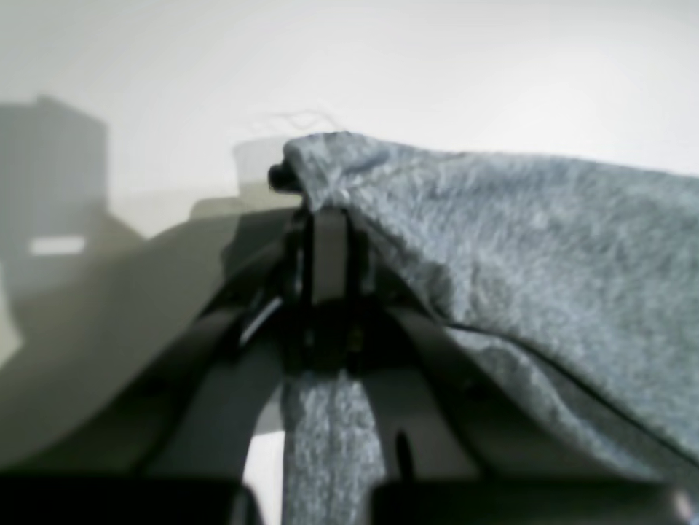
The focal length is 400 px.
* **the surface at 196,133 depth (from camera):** 142 millimeters
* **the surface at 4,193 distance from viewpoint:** 119 millimeters
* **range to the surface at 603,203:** 191 millimeters
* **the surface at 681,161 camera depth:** 222 millimeters
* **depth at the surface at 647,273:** 193 millimeters
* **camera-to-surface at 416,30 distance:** 180 millimeters
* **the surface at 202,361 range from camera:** 66 millimeters
